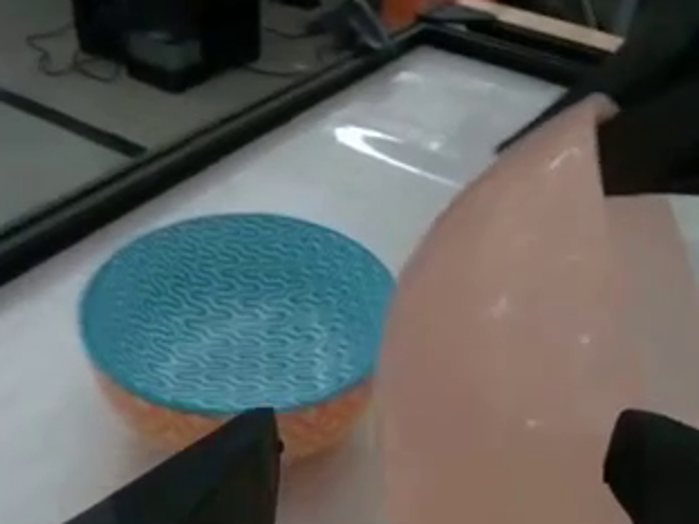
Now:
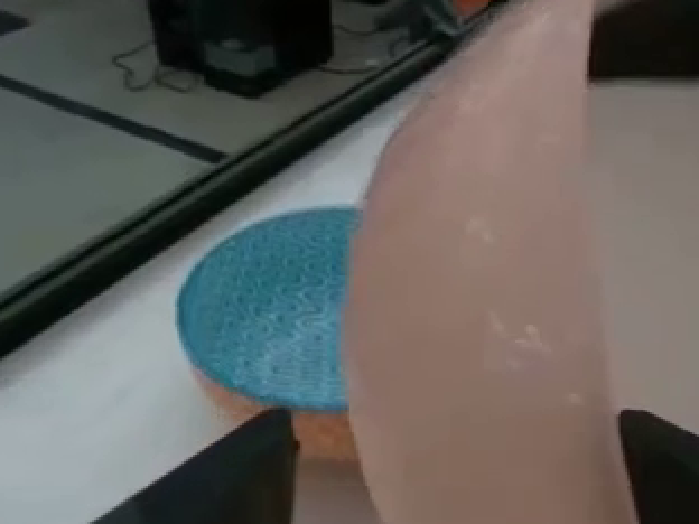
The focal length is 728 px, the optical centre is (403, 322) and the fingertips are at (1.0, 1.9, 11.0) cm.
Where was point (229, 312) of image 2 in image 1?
[134, 314]
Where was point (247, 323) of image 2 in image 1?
[153, 326]
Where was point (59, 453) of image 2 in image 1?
out of view
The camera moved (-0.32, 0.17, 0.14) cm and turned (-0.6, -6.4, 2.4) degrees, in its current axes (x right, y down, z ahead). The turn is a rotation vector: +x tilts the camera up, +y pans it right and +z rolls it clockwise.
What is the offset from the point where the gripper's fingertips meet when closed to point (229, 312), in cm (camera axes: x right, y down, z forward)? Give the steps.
Match in image 1: (134, 314)
Lens distortion: small
With the camera's turn undone = (134, 314) rotated by (0.6, 6.4, -2.4) degrees = (223, 316)
Parallax in x = 223 - 229 = -6 px, too small to triangulate
Estimated depth ≈ 30.1 cm
Right of the camera = (x - centre x) · depth / focal length = (229 - 403) · 30.1 / 728 = -7.2 cm
Down from the camera = (y - centre y) · depth / focal length = (312 - 322) · 30.1 / 728 = -0.4 cm
From the fingertips = (right, down, depth) - fingertips = (-7.2, -0.4, 30.1) - (1.0, 1.9, 11.0) = (-8.2, -2.3, 19.1) cm
Is that point where the fingertips would close? no
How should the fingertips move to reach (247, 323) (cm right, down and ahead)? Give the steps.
Match in image 1: (153, 326)
Lens distortion: small
With the camera's turn undone = (153, 326) rotated by (0.6, 6.4, -2.4) degrees = (241, 327)
Parallax in x = 241 - 247 = -6 px, too small to triangulate
Estimated depth ≈ 30.8 cm
Right of the camera = (x - centre x) · depth / focal length = (247 - 403) · 30.8 / 728 = -6.6 cm
Down from the camera = (y - centre y) · depth / focal length = (323 - 322) · 30.8 / 728 = 0.0 cm
From the fingertips = (right, down, depth) - fingertips = (-6.6, 0.0, 30.8) - (1.0, 1.9, 11.0) = (-7.6, -1.9, 19.8) cm
Is that point where the fingertips would close? no
